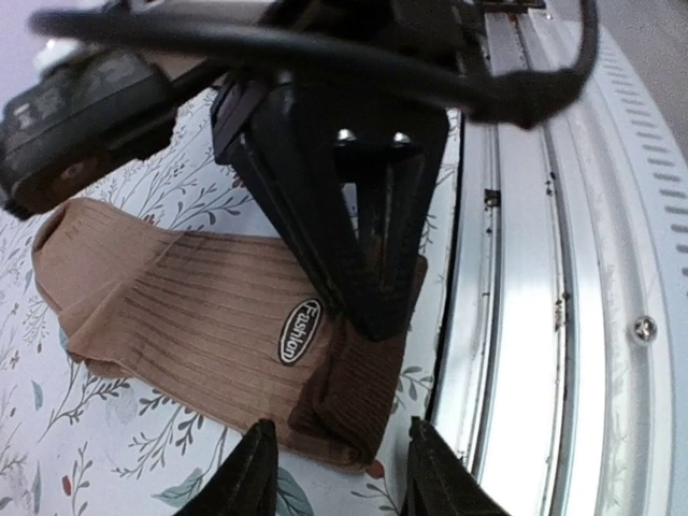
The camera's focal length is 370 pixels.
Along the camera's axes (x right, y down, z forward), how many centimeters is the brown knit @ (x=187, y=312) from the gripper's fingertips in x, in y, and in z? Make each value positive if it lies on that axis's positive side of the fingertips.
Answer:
(-6.6, -2.7, 5.3)
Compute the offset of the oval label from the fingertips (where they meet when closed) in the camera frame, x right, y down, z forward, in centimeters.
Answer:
(-1.6, -2.4, 4.0)
